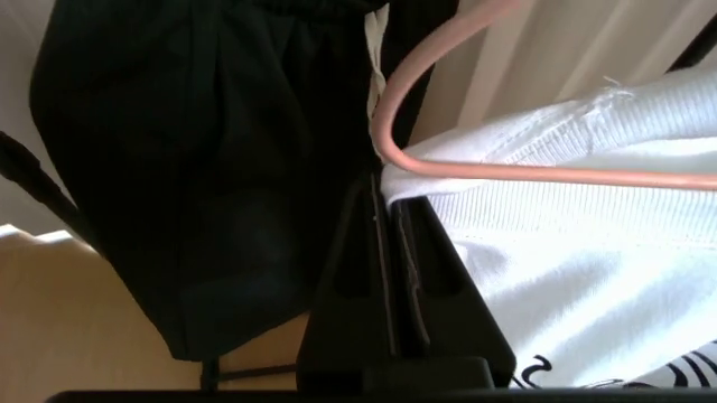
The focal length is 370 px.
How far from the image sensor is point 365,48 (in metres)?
0.322

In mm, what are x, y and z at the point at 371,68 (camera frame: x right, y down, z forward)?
(17, -125, 344)

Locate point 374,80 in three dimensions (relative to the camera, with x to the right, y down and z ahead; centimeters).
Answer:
(2.1, -11.6, 34.7)

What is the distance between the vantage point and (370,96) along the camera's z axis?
36.4 centimetres

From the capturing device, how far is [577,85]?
0.885 metres

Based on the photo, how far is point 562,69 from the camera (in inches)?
34.02

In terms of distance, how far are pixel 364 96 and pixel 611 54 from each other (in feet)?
2.546

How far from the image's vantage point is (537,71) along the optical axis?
86.8cm

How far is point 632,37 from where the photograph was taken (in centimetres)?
79.1

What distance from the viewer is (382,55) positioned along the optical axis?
0.355m

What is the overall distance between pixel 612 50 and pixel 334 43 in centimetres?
82.5

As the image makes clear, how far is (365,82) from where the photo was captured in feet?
1.166

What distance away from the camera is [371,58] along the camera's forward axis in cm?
32.5

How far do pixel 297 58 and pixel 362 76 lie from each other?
0.081m

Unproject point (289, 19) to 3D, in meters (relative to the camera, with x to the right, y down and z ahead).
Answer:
(-0.044, -0.126, 0.252)
